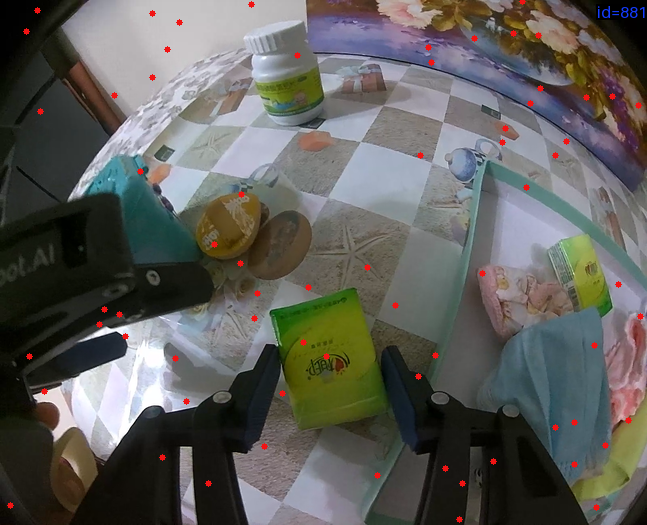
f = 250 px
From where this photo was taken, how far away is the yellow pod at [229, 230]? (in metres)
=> 0.152 metres
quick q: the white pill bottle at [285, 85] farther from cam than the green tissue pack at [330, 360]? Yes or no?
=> Yes
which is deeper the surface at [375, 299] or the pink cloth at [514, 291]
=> The surface at [375, 299]
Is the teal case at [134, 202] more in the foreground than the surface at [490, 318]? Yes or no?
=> Yes
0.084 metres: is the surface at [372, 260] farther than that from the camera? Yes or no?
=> Yes
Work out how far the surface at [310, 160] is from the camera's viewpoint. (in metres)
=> 0.184 metres
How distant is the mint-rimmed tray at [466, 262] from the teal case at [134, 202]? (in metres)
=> 0.175 metres
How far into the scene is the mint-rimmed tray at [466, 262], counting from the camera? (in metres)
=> 0.115 metres
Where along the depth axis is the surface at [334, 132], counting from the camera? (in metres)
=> 0.192 metres
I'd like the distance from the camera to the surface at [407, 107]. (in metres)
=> 0.195 metres
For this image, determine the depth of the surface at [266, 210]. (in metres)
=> 0.174 metres
